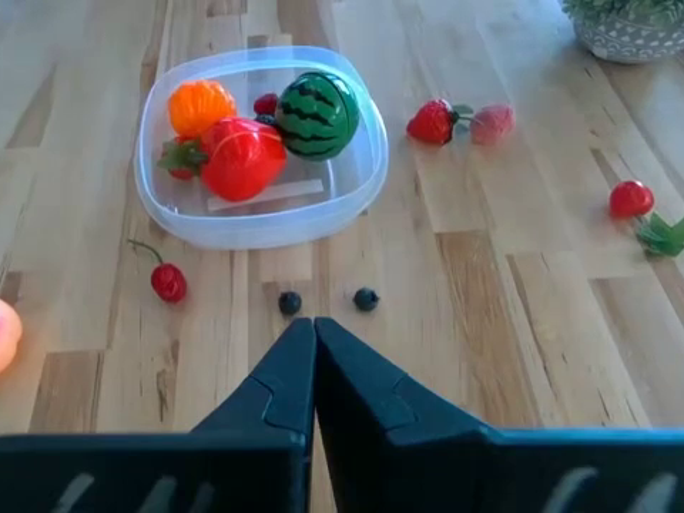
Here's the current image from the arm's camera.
<question>How wide must the gripper open to fit around the toy watermelon?
A) 15.5 cm
B) 9.6 cm
C) 5.9 cm</question>
<answer>C</answer>
<question>Work out how far the toy watermelon near x=317, y=116 is from the berry near x=365, y=298.
A) 12.8 cm
B) 39.4 cm
C) 22.4 cm</question>
<answer>A</answer>
<question>How far into the scene is the toy watermelon, counting from the camera?
A) 60.8 cm
B) 116.9 cm
C) 16.4 cm
D) 31.6 cm</question>
<answer>D</answer>
